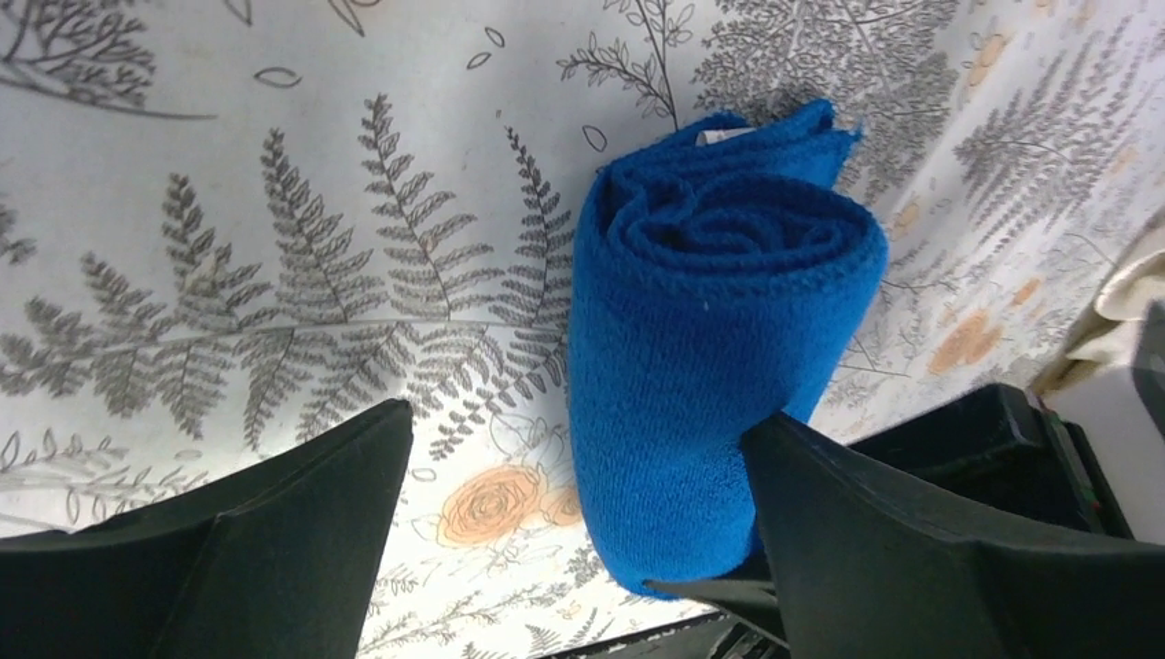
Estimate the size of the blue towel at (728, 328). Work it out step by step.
True span ≈ 13.6 cm
Opposite edges: (728, 114), (728, 570)
Apparent span = 570 − 114 = 456 px
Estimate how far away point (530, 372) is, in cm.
17.6
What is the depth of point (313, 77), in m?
0.103
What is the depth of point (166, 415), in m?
0.126
